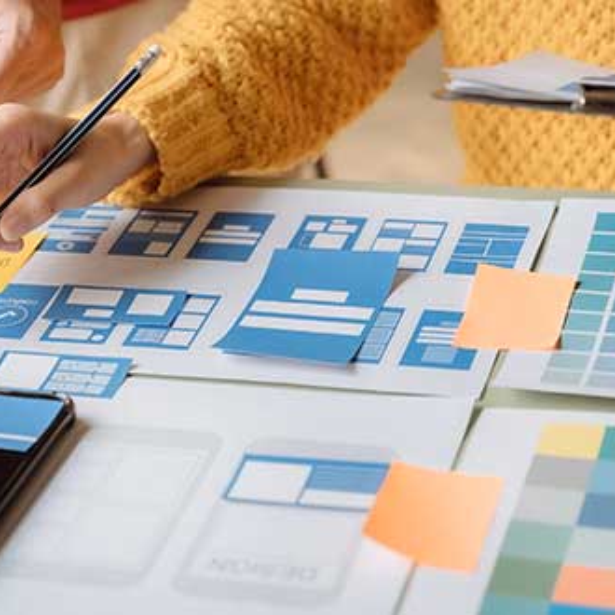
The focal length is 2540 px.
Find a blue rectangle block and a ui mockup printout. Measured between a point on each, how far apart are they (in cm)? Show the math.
Blue rectangle block: pixel (314, 304), depth ~ 128.0 cm
Ui mockup printout: pixel (226, 265), depth ~ 133.7 cm
Difference across the image ~ 4.9 cm
Depth difference = 133.7 - 128.0 = 5.7 cm
Total distance = sqrt(difference across the image**2 + depth difference**2) = sqrt(4.9**2 + 5.7**2) = 7.5 cm
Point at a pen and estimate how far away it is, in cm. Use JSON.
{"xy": [51, 159], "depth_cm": 137.0}
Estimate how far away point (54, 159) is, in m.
1.372
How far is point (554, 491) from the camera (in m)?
1.111
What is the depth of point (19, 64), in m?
1.522
